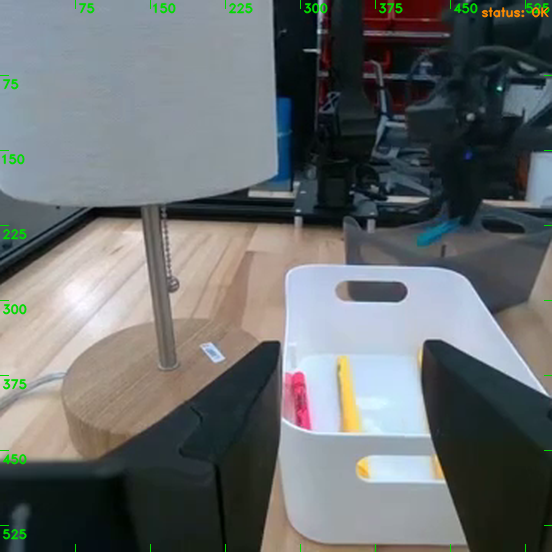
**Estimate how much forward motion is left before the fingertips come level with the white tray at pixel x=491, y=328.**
19.7 centimetres

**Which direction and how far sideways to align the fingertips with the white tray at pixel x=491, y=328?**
10.7 centimetres to the right

